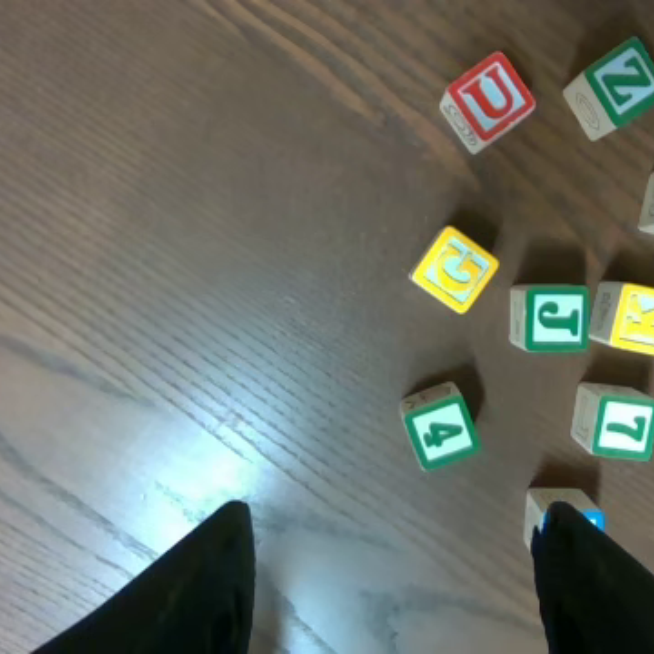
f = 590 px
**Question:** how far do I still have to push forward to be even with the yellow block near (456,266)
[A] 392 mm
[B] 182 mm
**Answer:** B

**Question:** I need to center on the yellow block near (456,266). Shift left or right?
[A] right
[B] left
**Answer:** A

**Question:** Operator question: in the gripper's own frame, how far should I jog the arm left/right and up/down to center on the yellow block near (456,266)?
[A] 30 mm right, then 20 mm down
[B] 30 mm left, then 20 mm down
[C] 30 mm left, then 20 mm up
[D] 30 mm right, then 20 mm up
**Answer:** A

